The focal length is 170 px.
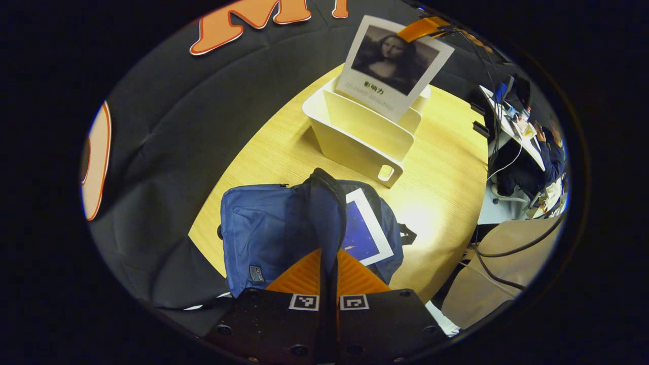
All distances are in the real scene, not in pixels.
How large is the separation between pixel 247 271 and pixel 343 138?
14.91 inches

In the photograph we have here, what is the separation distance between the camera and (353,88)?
11.71 inches

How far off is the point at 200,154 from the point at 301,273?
0.428 metres

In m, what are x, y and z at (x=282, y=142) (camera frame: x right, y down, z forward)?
(-0.136, -0.160, 0.502)

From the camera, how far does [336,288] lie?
0.250 feet

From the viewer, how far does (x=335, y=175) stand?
43.5 cm

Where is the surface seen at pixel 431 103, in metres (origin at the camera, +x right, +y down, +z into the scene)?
(0.448, -0.387, 0.479)

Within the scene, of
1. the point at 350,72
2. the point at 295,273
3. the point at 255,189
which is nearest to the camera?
the point at 295,273

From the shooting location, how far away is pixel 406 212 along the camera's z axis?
0.368 metres

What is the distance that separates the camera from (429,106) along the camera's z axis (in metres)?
0.473

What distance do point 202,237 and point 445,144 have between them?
0.917m

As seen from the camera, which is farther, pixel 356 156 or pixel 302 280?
pixel 356 156

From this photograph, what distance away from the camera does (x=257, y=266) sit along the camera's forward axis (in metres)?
0.288

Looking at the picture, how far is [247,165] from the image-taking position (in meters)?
0.492

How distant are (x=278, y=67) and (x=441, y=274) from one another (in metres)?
0.828

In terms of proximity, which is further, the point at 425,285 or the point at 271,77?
the point at 271,77

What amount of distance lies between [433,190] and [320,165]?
0.330m

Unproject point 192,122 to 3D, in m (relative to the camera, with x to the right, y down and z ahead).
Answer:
(-0.297, -0.160, 0.250)

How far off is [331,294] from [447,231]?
1.391 ft

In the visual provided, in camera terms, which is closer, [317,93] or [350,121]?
[317,93]

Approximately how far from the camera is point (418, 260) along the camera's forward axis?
320mm

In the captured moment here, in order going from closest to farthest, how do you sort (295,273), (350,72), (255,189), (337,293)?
(337,293)
(295,273)
(350,72)
(255,189)

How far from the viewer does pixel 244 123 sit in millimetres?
431
